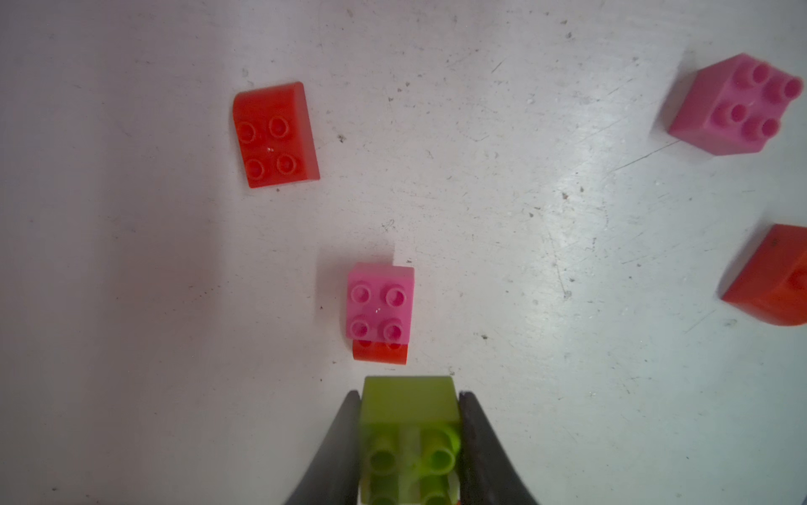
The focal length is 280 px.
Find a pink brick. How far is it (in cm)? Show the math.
Pixel: (379, 285)
Edge pixels: (347, 300), (412, 306)
Apparent span = sqrt((412 - 347)^2 + (306 - 300)^2) = 65 px
Actual span ≈ 3.3 cm
Distance from the camera = focal length * actual span / apparent span = 280 * 3.3 / 65 = 14.2 cm
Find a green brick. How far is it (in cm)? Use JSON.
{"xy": [410, 409], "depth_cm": 8.6}
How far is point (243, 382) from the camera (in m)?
0.189
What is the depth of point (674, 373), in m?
0.177
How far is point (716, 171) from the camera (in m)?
0.153
